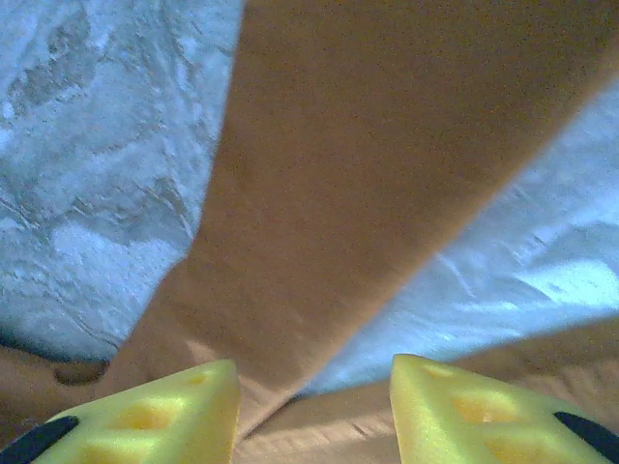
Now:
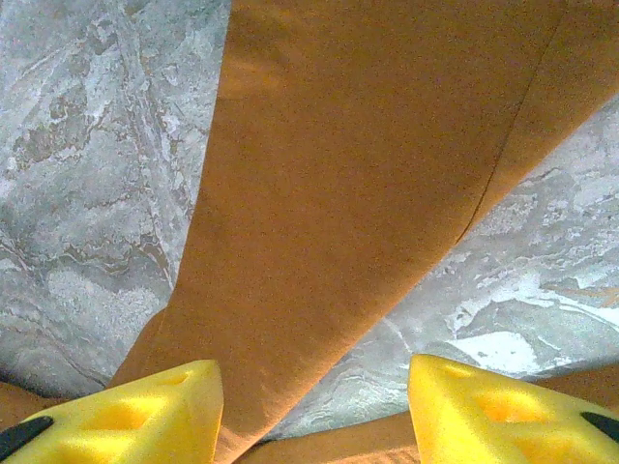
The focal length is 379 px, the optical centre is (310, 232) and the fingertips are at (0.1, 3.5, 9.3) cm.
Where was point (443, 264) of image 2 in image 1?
[512, 186]
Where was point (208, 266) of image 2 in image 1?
[233, 206]
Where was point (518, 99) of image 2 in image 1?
out of view
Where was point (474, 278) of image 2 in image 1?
[550, 200]
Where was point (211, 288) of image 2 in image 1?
[236, 235]
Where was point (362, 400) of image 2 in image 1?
[409, 348]
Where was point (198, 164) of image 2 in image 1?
[220, 92]
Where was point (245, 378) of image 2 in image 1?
[276, 327]
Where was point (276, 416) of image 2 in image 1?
[311, 368]
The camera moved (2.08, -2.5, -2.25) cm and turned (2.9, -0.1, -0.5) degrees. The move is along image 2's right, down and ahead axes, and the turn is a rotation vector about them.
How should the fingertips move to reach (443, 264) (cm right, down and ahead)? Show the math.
Same point in image 1: (512, 186)
Lens distortion: small
With the camera's turn undone = (512, 186) rotated by (-2.9, 0.1, 0.5) degrees = (512, 207)
Parallax in x = 512 − 443 = 69 px
Pixels from centre = 512 − 310 = 202 px
Depth = (focal length × move right − pixels from centre × move ahead) / parallax = (379 × 2.08 − 202 × (-2.25)) / 69 = (788.32 − (-454.5)) / 69 = 1242.82 / 69 = 18.0 cm
Right of the camera = (x − centre x) × depth / focal length = (443 − 310) × 18.0 / 379 = 6.3 cm
Down from the camera = (y − centre y) × depth / focal length = (264 − 232) × 18.0 / 379 = 1.5 cm
From the fingertips = (right, down, depth) − fingertips = (6.3, 1.5, 18.0) − (0.1, 3.5, 9.3) = (6.2, -2.0, 8.7) cm
Between the fingers? no
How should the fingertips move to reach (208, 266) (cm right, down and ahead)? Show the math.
Same point in image 1: (233, 206)
Lens distortion: small
With the camera's turn undone = (233, 206) rotated by (-2.9, 0.1, 0.5) degrees = (234, 225)
Parallax in y = 225 − 266 = -41 px
Pixels from centre = 225 − 232 = -7 px
Depth = (focal length × move down − pixels from centre × move ahead) / parallax = (379 × (-2.5) − (-7) × (-2.25)) / (-41) = (-947.5 − 15.75) / (-41) = -963.25 / (-41) = 23.5 cm
Right of the camera = (x − centre x) × depth / focal length = (208 − 310) × 23.5 / 379 = -6.3 cm
Down from the camera = (y − centre y) × depth / focal length = (266 − 232) × 23.5 / 379 = 2.1 cm
From the fingertips = (right, down, depth) − fingertips = (-6.3, 2.1, 23.5) − (0.1, 3.5, 9.3) = (-6.4, -1.4, 14.2) cm
Between the fingers? no
